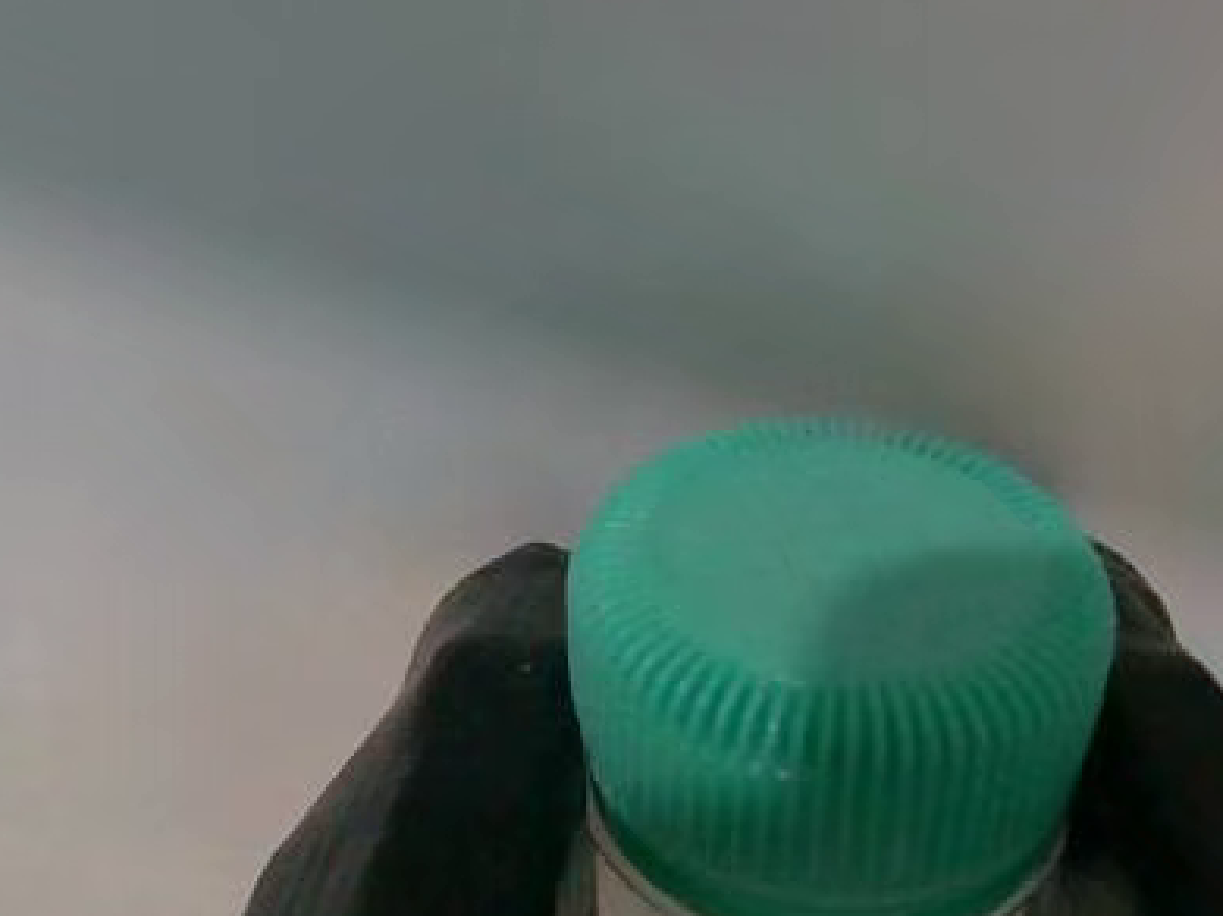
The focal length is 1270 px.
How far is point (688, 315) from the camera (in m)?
0.091
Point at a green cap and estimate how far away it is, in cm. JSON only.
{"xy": [845, 625], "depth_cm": 6.6}
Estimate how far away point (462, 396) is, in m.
0.094
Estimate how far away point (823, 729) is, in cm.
6.3
